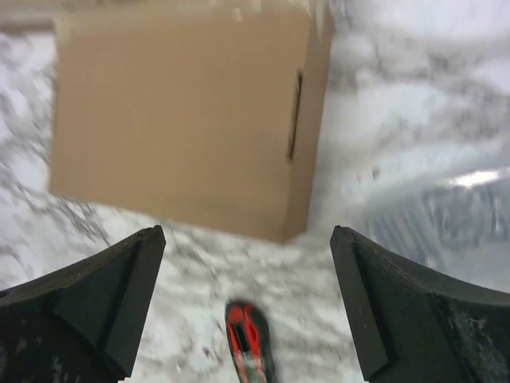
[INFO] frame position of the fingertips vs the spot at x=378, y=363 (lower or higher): higher
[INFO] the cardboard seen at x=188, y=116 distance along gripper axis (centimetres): 12
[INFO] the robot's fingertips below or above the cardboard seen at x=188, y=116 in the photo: below
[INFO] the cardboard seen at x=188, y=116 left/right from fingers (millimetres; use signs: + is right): -48
